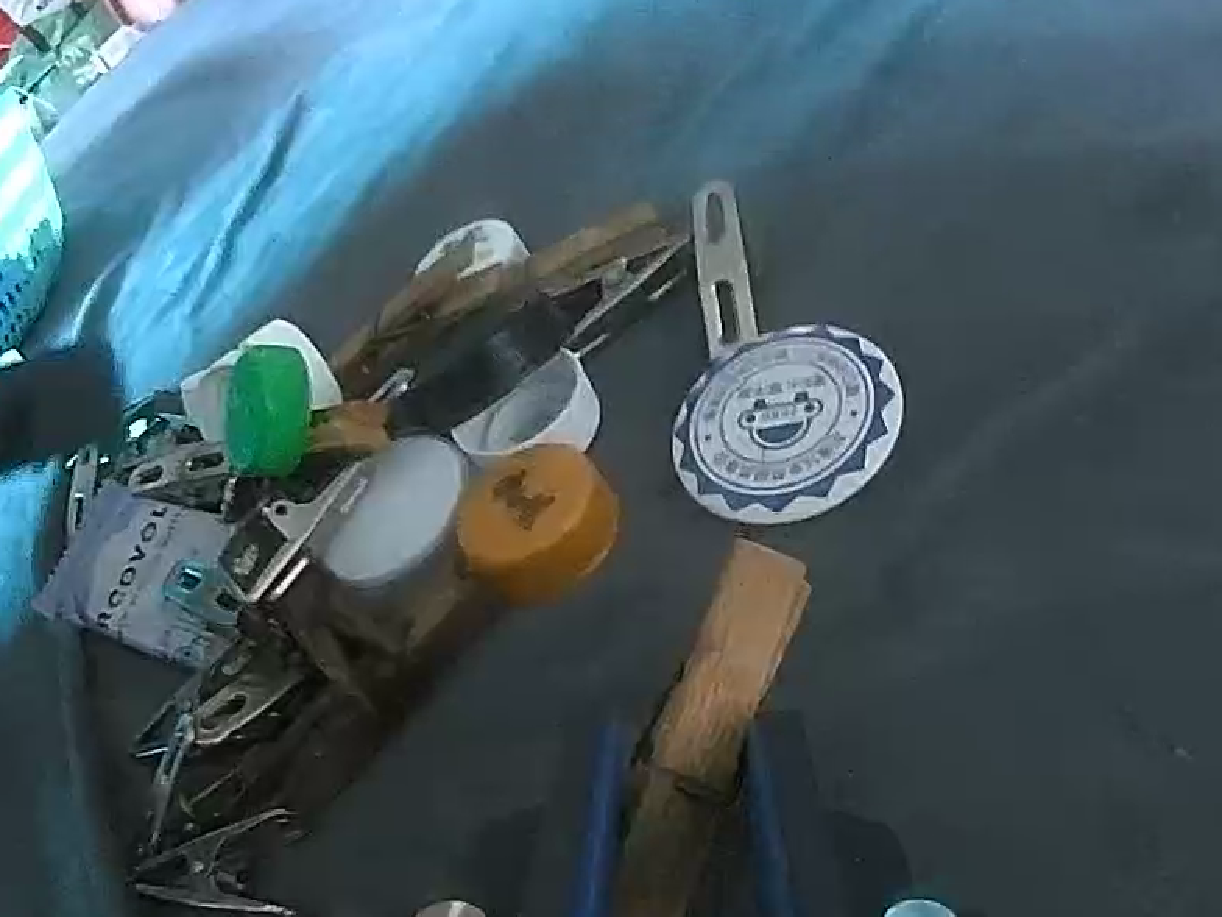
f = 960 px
(1) If the round badge were pushed sideways until it fit snugly against the orange cap near (541, 516), which way would it travel in the photo, left or right?
a: left
b: right
Solution: a
(2) Is it wrong to say that the round badge sits left of the orange cap near (541, 516) from the camera's point of view?
a: no
b: yes
Solution: b
